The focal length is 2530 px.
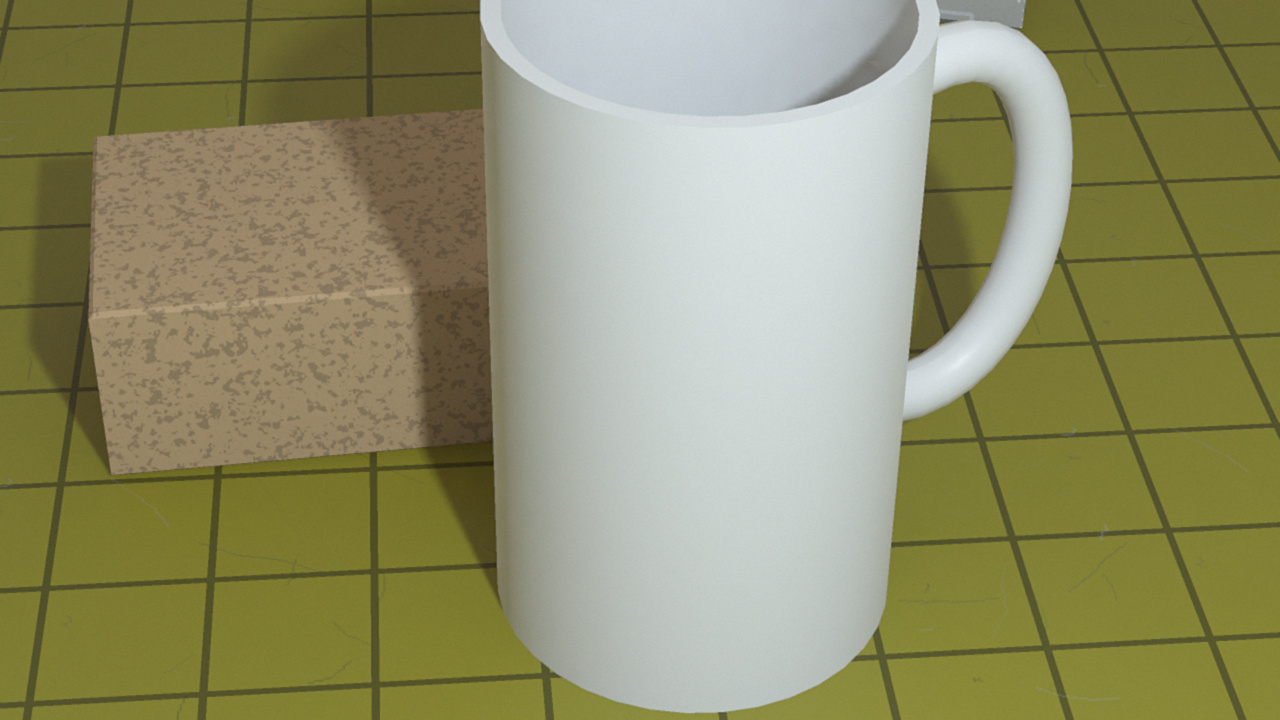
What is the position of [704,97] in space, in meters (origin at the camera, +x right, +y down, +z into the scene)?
(0.011, -0.043, 0.419)

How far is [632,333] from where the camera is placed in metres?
0.370

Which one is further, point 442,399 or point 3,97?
point 3,97

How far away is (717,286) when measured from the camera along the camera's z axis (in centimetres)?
36.3

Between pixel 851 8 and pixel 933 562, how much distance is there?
4.08 inches

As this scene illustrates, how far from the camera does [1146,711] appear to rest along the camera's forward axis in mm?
415

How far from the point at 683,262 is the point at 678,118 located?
2.3cm

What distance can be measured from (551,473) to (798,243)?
61mm

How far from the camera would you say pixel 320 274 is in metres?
0.449

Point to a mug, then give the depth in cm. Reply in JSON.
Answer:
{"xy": [727, 321], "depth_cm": 36.7}

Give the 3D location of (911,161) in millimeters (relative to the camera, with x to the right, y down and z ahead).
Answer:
(40, -29, 371)

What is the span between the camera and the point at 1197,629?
1.415 ft

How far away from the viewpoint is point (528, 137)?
362mm

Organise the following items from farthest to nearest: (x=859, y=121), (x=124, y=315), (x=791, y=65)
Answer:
(x=124, y=315)
(x=791, y=65)
(x=859, y=121)

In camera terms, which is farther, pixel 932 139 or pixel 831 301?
pixel 932 139

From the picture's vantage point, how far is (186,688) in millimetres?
417

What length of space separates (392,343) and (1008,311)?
4.29 inches

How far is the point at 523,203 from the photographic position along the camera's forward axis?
1.216 feet
